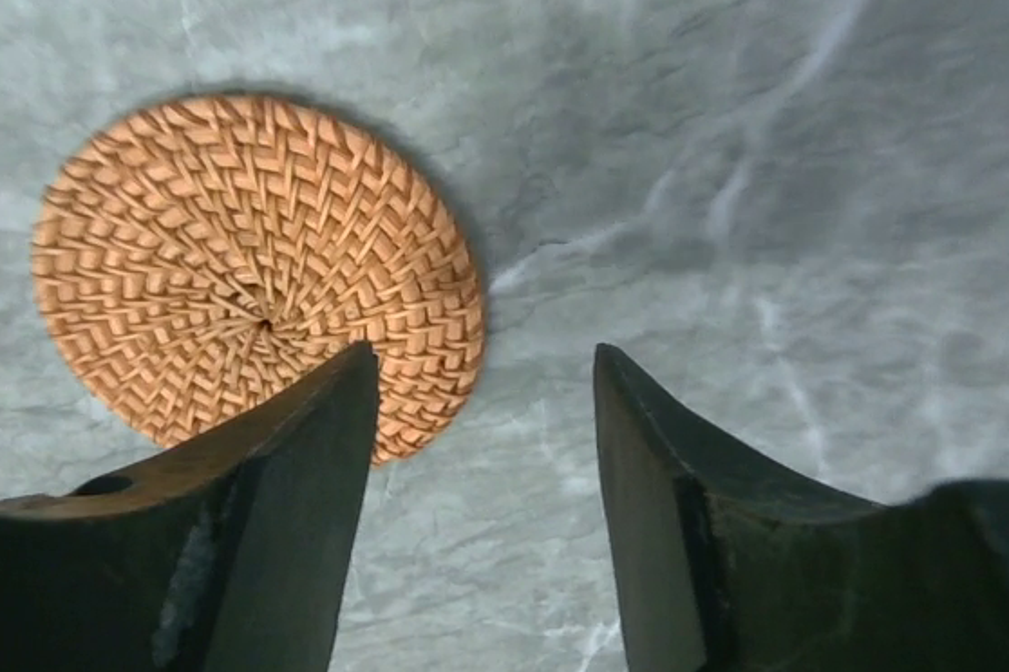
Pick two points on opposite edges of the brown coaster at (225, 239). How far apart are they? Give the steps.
Actual size ~ 10.4 cm
Edge pixels: (32, 255), (479, 293)
Apparent size = sqrt((479 - 32)**2 + (293 - 255)**2) = 449 px
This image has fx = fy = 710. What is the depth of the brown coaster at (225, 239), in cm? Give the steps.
Distance = focal length * actual size / apparent size = 710 * 10.4 / 449 = 16.4 cm
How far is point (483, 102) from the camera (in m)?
0.151
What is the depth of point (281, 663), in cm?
8.6
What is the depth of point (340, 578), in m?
0.117
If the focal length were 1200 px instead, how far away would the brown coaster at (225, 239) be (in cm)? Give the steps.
Distance = focal length * actual size / apparent size = 1200 * 10.4 / 449 = 27.8 cm
